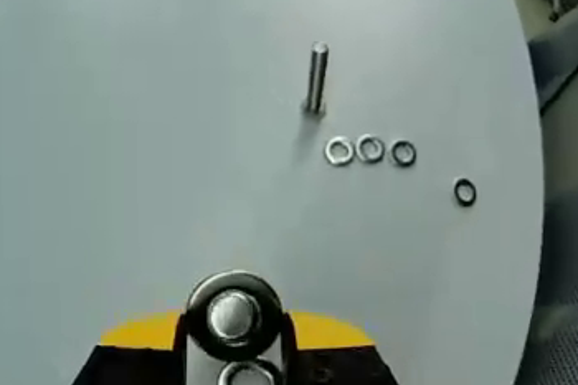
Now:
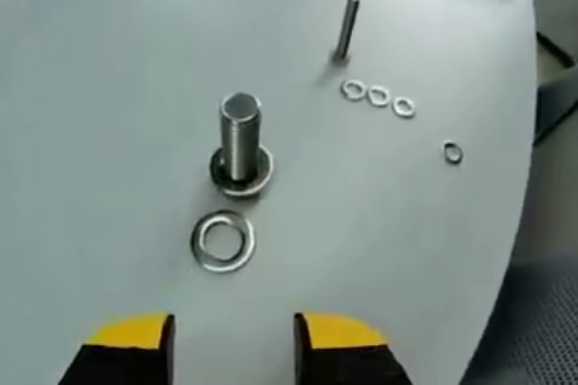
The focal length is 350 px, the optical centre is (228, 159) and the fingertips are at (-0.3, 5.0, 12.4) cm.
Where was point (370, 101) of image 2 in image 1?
[362, 158]
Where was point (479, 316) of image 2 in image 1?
[515, 351]
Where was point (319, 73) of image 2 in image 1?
[295, 136]
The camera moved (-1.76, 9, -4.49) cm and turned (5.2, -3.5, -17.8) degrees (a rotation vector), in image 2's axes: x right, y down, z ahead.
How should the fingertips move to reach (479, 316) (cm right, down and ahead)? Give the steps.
In image 1: (515, 351)
Lens distortion: too large to triangulate
Depth ≈ 15.7 cm
Right of the camera ≈ 15.3 cm
Down from the camera ≈ 9.6 cm
From the fingertips = (right, down, depth) - fingertips = (15.3, 9.6, 15.7) - (-0.3, 5.0, 12.4) = (15.6, 4.6, 3.3) cm
Between the fingers? no
